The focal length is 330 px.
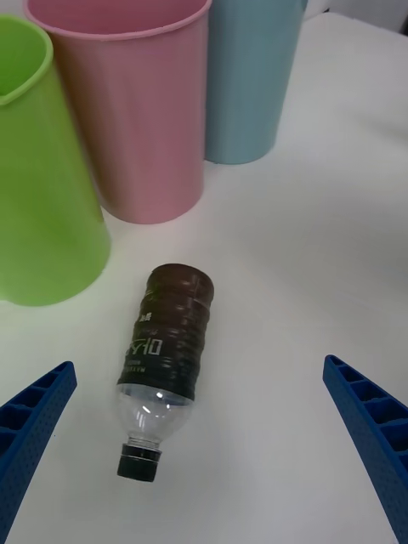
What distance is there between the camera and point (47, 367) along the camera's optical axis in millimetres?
335

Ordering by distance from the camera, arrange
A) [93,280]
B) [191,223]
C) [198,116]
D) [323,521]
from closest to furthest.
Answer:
[323,521], [198,116], [93,280], [191,223]

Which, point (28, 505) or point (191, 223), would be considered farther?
point (191, 223)

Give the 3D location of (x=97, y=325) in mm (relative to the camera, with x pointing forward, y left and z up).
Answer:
(359, 113, -55)

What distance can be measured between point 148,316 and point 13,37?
0.848ft

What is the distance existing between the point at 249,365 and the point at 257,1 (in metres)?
0.357

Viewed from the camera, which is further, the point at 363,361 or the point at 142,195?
the point at 142,195

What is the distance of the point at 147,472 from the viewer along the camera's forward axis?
25.0cm

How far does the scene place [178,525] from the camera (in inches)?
10.34

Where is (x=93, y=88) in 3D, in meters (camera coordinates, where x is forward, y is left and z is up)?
(0.283, 0.093, 0.158)

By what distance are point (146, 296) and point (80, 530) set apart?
196 mm

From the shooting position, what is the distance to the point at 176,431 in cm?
29.9

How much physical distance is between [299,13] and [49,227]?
0.347 meters

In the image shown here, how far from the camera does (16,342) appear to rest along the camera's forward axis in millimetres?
351

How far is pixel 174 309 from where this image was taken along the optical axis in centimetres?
29.8

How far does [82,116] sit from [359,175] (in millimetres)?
379

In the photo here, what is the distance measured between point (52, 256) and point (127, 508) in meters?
0.228

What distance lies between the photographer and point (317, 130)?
1.792ft

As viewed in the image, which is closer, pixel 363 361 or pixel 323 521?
pixel 323 521

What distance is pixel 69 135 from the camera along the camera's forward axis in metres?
0.273

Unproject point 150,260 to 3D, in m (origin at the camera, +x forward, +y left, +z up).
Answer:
(0.405, 0.063, 0.016)

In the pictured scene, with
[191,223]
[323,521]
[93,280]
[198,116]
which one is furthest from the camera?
[191,223]

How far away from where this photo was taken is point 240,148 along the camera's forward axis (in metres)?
0.475
